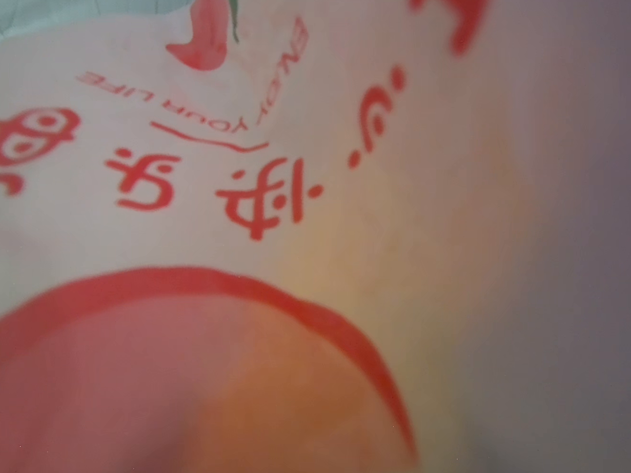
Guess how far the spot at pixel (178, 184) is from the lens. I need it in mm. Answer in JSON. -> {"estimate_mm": 83}
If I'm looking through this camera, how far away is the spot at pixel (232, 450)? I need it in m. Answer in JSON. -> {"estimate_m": 0.066}
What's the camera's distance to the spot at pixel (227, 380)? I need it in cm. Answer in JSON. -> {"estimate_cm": 7.2}
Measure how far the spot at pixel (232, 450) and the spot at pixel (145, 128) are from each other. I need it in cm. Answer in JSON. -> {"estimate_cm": 8.2}
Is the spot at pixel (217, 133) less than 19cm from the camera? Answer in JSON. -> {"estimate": true}
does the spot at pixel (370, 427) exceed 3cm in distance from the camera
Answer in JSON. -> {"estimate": true}
